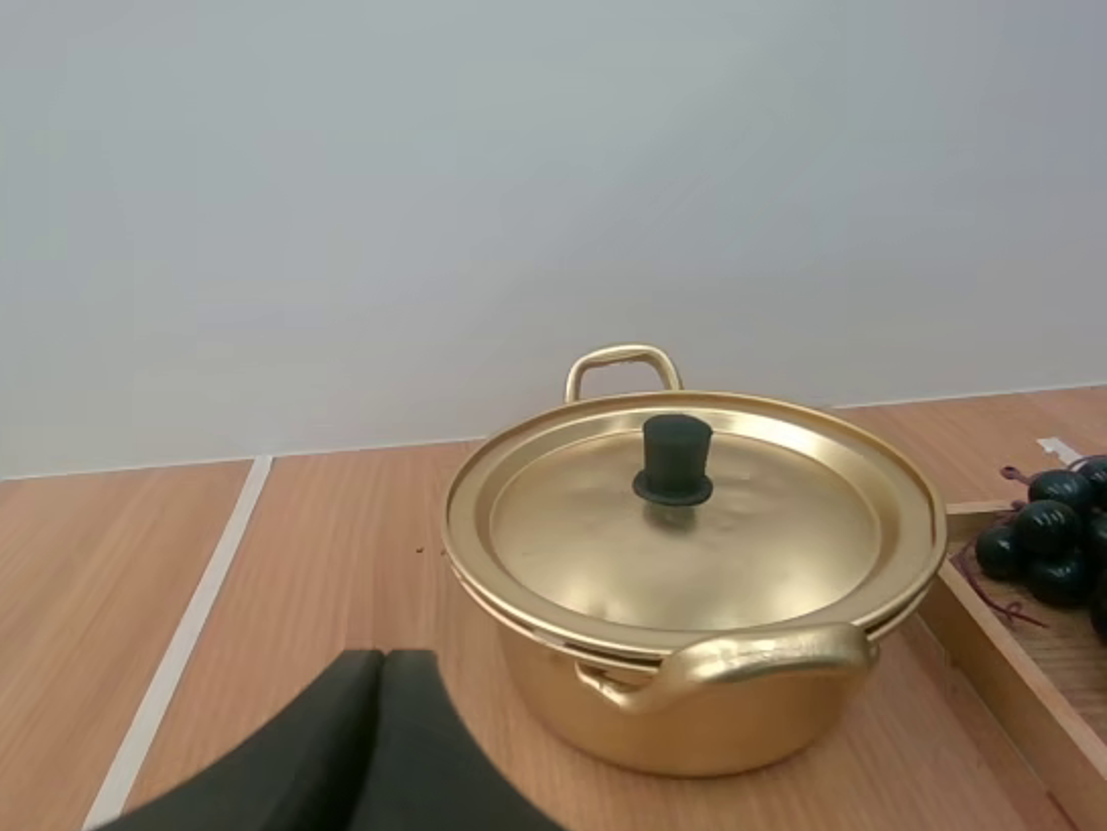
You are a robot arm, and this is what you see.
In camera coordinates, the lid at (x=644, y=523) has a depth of 26.2 cm.
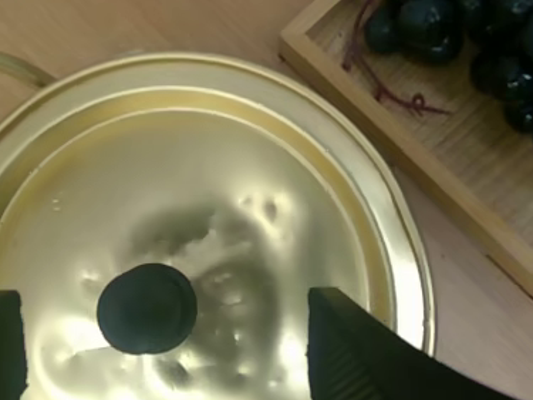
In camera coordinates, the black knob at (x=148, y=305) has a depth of 15.2 cm.
